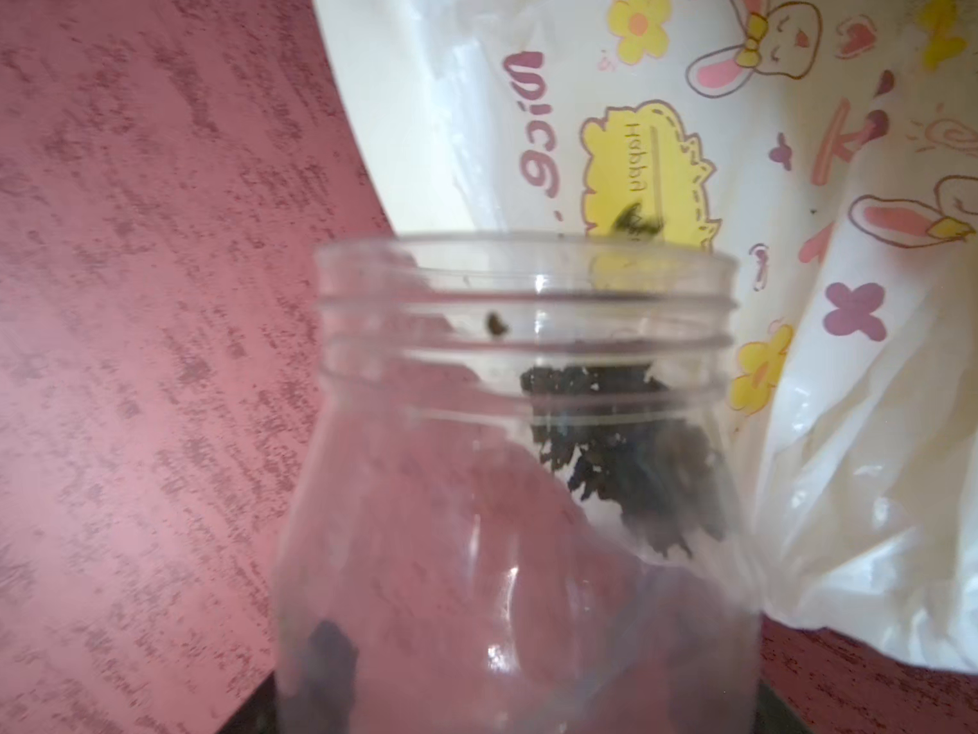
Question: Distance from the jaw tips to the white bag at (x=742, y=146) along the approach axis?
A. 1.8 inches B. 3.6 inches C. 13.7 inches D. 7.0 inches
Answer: D. 7.0 inches

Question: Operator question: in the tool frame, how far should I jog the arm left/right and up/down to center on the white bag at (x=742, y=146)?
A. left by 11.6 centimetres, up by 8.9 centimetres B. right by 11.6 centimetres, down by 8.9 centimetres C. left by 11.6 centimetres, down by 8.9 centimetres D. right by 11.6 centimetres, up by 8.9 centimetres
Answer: D. right by 11.6 centimetres, up by 8.9 centimetres

